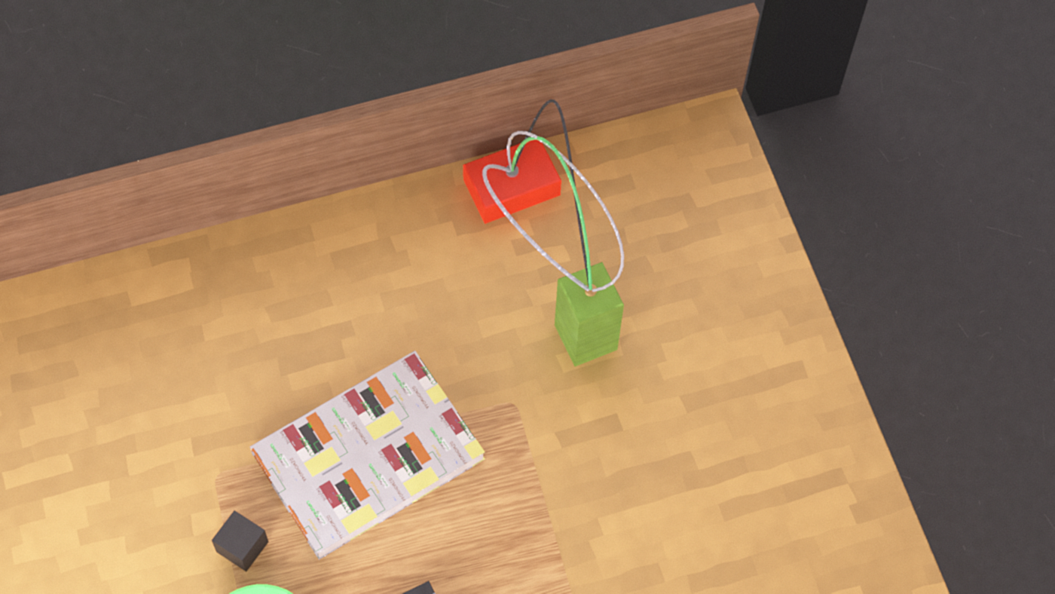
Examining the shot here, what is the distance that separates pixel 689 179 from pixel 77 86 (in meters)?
1.565

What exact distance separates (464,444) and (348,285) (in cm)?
28.2

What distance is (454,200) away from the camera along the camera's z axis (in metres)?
2.564

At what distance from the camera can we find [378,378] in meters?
2.421

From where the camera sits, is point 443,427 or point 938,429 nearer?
point 443,427

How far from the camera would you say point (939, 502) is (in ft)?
10.959

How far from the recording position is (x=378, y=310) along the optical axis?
98.06 inches

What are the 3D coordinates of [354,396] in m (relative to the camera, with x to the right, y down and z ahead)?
(-0.219, 0.126, 2.410)

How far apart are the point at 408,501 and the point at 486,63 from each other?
1528 mm

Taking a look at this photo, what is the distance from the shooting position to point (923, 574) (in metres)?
2.348

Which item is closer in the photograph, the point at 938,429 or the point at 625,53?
the point at 625,53

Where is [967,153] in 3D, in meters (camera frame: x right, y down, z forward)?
(0.844, -0.275, 3.649)

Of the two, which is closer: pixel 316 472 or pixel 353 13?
pixel 316 472

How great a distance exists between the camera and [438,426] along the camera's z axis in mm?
2394

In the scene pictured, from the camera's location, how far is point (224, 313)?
97.84 inches

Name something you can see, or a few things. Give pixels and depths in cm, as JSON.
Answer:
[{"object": "book", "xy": [367, 454], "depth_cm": 237.6}]

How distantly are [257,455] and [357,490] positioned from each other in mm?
134

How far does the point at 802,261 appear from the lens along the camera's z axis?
2.533 m
